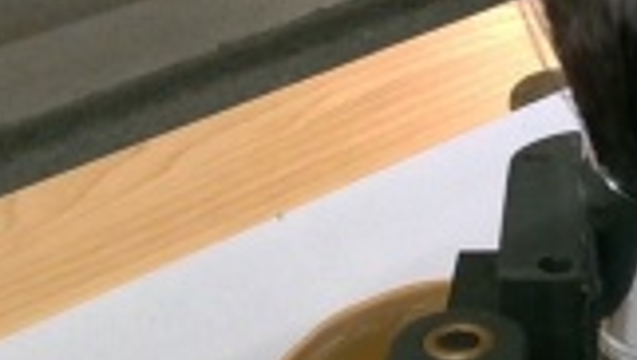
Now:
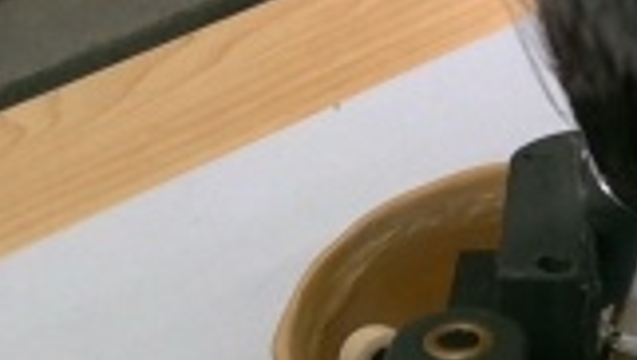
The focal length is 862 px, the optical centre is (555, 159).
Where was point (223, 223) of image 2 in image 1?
[177, 321]
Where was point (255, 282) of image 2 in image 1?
out of view
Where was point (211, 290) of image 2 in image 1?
out of view
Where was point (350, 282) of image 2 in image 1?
out of view
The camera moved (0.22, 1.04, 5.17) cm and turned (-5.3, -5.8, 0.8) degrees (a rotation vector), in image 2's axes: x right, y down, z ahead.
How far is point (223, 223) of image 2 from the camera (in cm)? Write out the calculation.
Match in image 1: (177, 321)
Lens distortion: small
With the camera's turn undone = (177, 321) rotated by (5.3, 5.8, -0.8) degrees = (283, 239)
Shift in x = 283 - 223 = 60 px
Pixels from centre = 283 - 555 = -272 px
Depth = (focal length * move right - pixels from centre * move ahead) / shift = (862 * 0.22 - (-272) * 5.17) / 60 = (189.64 - (-1406.24)) / 60 = 1595.88 / 60 = 26.6 cm
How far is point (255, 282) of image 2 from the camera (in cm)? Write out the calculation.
Match in image 1: out of view, so can't triangulate
Estimated depth ~ 25.3 cm
